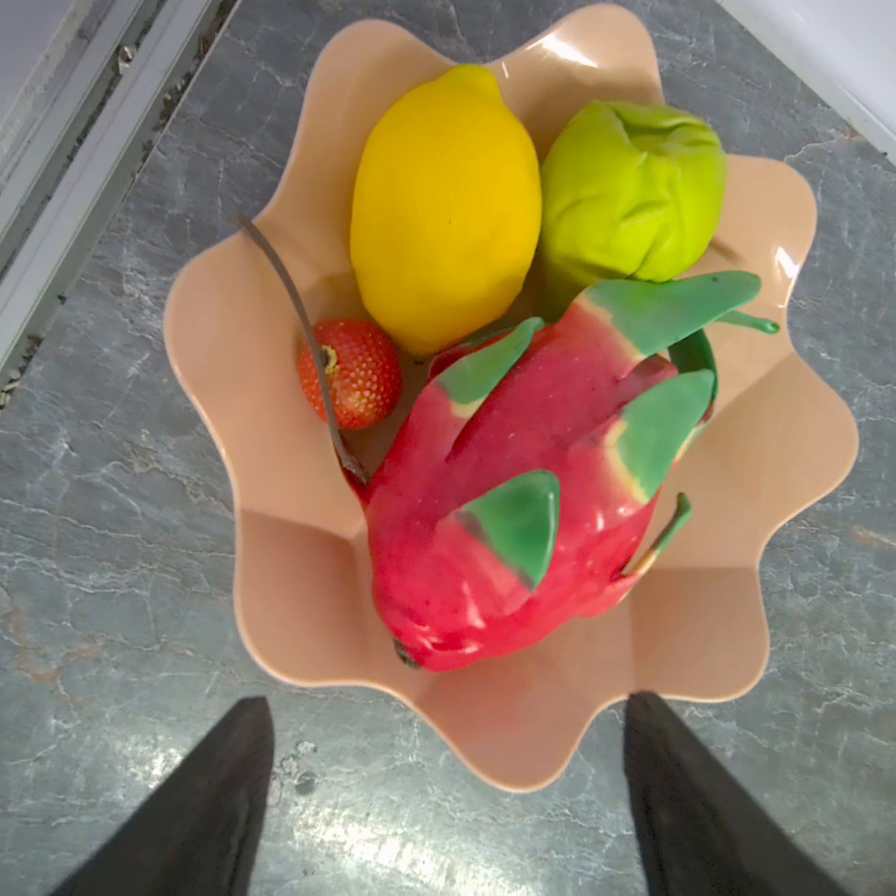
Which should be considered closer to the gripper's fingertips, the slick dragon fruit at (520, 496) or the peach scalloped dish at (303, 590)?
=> slick dragon fruit
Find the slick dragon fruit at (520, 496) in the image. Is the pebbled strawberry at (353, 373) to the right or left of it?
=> left
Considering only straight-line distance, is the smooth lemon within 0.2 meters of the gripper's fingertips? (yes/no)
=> yes
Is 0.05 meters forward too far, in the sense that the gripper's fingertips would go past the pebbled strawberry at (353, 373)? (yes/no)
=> no
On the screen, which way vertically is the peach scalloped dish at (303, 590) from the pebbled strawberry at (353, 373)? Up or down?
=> down
